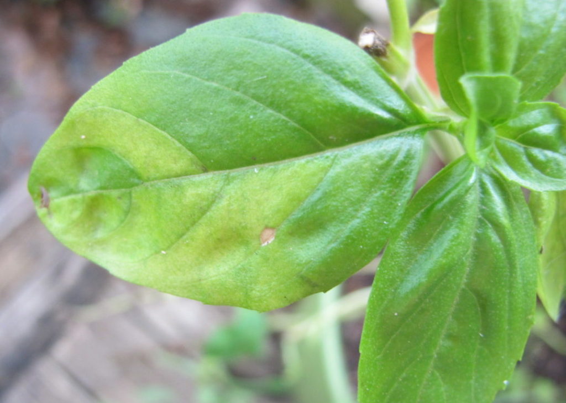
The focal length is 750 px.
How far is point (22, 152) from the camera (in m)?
0.270
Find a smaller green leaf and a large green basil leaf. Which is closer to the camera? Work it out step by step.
Smaller green leaf: pixel (240, 336), depth ≈ 23.0 cm
Large green basil leaf: pixel (232, 165), depth ≈ 10.9 cm
Comparison: 10.9 < 23.0
Answer: large green basil leaf
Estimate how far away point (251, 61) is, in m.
0.108
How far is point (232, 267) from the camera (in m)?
0.111
